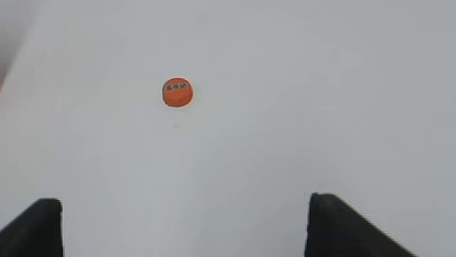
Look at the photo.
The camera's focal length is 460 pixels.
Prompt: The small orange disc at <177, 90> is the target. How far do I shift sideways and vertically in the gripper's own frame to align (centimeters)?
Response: Move the gripper 0.3 centimeters left and 7.5 centimeters down.

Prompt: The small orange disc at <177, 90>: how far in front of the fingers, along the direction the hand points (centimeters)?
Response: Around 32.9 centimeters forward.

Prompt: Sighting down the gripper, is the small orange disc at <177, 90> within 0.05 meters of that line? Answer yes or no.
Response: No.

